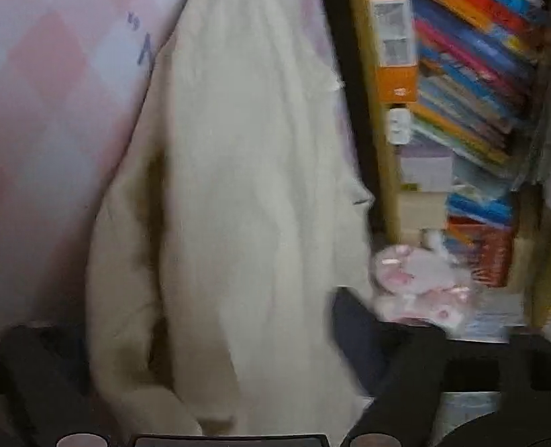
If you measured straight from point [384, 307] to point [466, 108] with a ruler, what would you get in millimetres? A rough figure will do. Tell me briefly. -> It's about 311mm.
Is it more than 300mm from the camera to point [465, 86]? -> yep
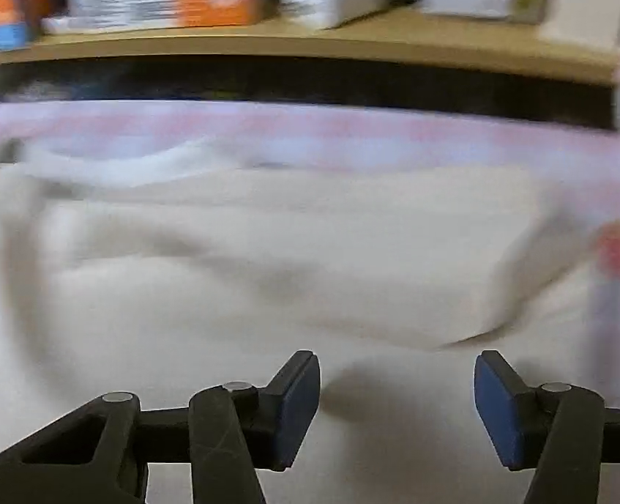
If you measured straight from point [439, 116] to point [457, 141] with a ruler, what would you get in millimetres? A rough figure will do. Tell me briefly. -> It's about 30mm.
Is it more than 200mm from the camera to point [219, 111]? -> yep
